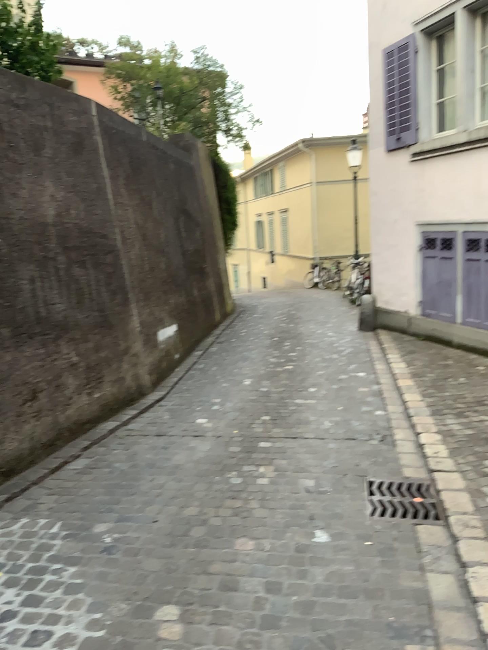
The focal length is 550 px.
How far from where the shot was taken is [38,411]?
3762 millimetres

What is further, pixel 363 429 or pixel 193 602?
pixel 363 429

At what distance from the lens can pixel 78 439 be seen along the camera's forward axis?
13.4 feet

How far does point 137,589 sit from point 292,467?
144cm

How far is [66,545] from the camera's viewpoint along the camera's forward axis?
2670mm

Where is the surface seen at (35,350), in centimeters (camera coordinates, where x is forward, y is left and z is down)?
(381, 146, 19)

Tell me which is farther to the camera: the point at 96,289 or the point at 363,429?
the point at 96,289

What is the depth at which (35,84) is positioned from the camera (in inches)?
158

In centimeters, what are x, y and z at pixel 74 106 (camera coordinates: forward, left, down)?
(447, 140, -178)

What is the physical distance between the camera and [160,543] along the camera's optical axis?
266 centimetres

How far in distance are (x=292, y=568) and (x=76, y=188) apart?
3417mm

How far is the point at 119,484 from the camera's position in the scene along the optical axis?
132 inches

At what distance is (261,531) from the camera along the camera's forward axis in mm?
2750

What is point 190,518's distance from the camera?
2.90m

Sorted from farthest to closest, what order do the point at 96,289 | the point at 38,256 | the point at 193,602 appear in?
the point at 96,289 > the point at 38,256 > the point at 193,602

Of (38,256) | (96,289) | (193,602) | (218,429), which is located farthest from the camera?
(96,289)

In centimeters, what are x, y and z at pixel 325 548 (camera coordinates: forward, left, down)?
(256, -38, 106)

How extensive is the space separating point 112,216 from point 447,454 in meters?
3.44

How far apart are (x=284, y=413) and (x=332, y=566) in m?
2.15

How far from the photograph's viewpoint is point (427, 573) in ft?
7.71

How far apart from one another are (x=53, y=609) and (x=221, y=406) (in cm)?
272

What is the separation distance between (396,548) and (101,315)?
3106mm
